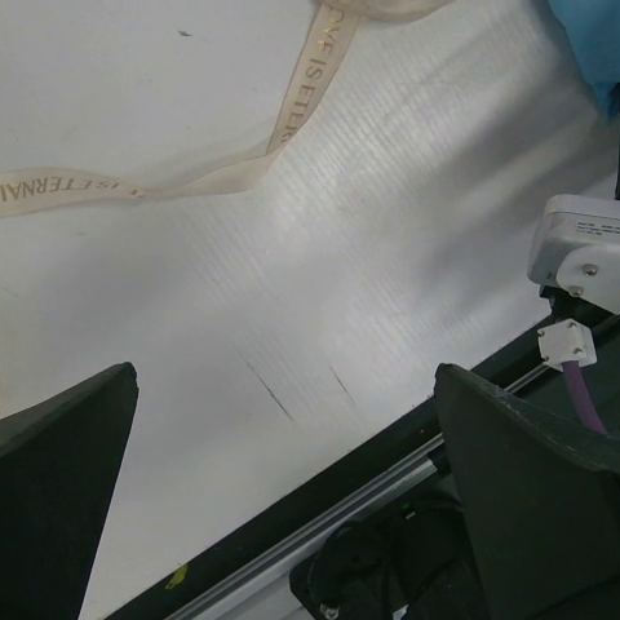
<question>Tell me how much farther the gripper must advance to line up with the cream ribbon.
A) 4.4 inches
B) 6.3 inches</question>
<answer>B) 6.3 inches</answer>
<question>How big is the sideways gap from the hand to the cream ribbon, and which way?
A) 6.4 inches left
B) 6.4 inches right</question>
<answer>A) 6.4 inches left</answer>
